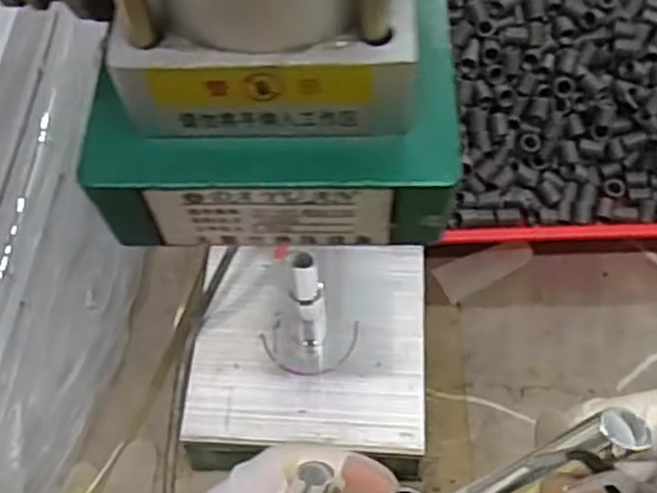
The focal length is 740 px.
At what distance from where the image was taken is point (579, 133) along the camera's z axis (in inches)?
18.71

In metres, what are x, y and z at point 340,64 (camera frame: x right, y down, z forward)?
(0.003, -0.042, 0.173)

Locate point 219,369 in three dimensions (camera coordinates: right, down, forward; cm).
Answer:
(-5.7, 6.4, 38.1)

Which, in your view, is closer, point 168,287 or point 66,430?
point 66,430

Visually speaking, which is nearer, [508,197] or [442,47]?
[442,47]

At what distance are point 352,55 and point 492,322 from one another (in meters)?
0.30

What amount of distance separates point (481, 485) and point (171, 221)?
0.400ft

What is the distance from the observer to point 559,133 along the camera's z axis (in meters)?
0.47

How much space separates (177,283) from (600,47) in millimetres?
304

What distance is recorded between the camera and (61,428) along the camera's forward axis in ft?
1.30

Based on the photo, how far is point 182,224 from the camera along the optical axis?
20.5cm

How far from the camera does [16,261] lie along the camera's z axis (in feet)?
1.31

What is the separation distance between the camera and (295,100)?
18.3 cm

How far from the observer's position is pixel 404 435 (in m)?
0.36

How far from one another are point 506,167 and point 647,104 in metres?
0.09

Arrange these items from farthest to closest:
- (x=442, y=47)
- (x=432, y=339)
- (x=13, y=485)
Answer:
(x=432, y=339) > (x=13, y=485) > (x=442, y=47)

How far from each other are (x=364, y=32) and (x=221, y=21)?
3.3cm

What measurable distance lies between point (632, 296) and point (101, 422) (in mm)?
322

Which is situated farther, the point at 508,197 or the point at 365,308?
the point at 508,197

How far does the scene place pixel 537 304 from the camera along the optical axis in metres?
0.45

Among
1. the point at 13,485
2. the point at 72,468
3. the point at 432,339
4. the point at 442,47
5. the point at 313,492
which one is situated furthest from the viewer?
the point at 432,339

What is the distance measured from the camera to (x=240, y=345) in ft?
1.27

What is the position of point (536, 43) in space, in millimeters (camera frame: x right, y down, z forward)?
(130, -127, 471)
